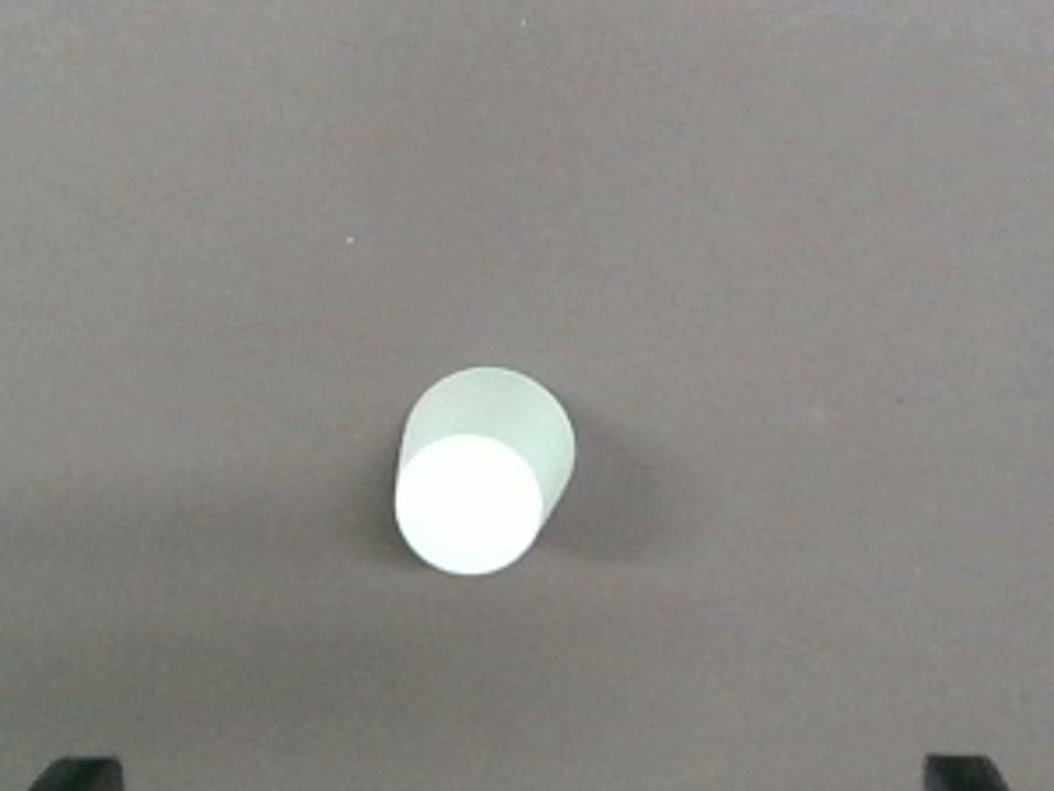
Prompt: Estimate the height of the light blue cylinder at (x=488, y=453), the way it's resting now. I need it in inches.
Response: 3.4

